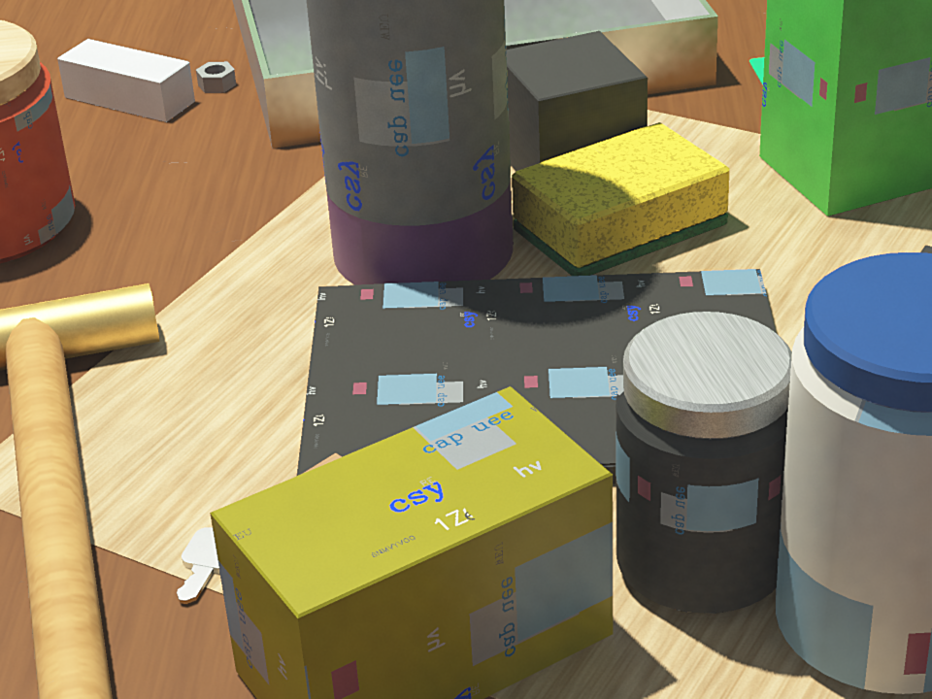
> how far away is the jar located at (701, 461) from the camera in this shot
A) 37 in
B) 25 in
B)
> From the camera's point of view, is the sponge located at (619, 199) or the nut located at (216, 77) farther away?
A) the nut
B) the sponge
A)
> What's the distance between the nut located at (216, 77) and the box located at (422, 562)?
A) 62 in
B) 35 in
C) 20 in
C)
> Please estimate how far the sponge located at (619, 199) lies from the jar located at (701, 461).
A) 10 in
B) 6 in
A)
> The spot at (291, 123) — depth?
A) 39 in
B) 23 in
A)
